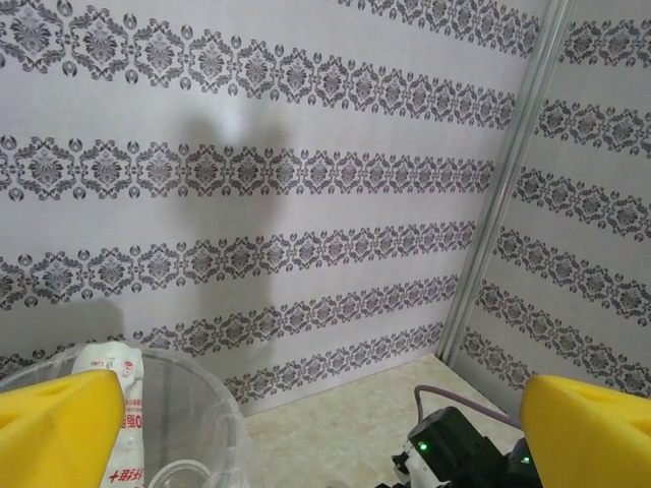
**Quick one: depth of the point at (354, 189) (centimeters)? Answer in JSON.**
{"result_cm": 68.0}

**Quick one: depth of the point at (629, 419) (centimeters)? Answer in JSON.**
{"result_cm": 7.0}

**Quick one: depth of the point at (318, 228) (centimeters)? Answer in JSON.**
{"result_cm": 67.5}

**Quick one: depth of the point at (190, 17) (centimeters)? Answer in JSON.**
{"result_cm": 45.2}

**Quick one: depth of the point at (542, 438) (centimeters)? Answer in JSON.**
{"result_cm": 8.7}

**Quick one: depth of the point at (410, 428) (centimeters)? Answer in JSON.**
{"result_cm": 79.1}

